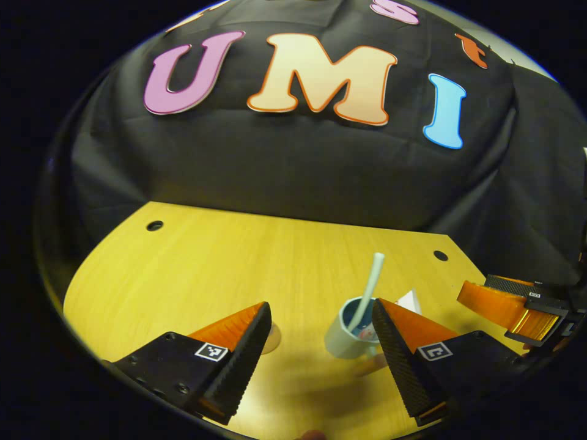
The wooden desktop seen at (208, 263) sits 16 in from the camera.
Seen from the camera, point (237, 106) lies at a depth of 16 in.
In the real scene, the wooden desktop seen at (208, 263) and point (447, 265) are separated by 27 in, point to point.
